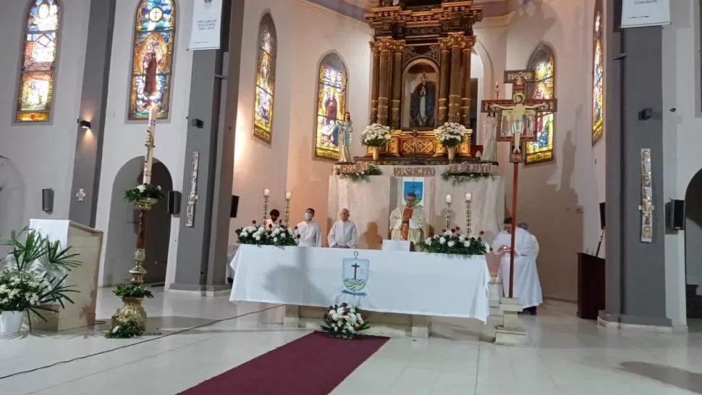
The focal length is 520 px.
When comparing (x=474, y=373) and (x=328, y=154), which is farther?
(x=328, y=154)

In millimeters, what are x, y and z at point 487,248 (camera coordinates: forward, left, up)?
(6879, -1794, -666)

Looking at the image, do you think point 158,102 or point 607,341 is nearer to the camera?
point 607,341

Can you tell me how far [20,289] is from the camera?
235 inches

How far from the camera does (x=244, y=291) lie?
7.53 m

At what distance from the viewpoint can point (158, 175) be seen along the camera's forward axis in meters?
14.6

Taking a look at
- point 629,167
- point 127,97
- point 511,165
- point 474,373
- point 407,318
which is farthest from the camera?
point 511,165

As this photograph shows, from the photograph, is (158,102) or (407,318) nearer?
(407,318)

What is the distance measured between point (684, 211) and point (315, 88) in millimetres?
10993

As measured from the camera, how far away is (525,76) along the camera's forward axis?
799cm

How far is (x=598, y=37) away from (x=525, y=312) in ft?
21.3

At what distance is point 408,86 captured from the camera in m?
15.9

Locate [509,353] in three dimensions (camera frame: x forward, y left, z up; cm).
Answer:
(631, -191, -188)

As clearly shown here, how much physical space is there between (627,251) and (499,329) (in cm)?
347

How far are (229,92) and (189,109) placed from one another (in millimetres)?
985

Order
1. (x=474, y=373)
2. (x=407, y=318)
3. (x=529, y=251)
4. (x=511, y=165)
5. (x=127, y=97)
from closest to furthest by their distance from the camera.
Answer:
1. (x=474, y=373)
2. (x=407, y=318)
3. (x=529, y=251)
4. (x=127, y=97)
5. (x=511, y=165)

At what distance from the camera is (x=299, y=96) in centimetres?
1616

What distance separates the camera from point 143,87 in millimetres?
12906

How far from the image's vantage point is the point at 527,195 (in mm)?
14969

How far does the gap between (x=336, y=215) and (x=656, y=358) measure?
28.3ft

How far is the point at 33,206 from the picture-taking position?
13.2 metres

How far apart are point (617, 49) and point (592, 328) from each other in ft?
16.3

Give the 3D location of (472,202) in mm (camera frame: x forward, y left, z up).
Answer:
(12828, -2973, -124)
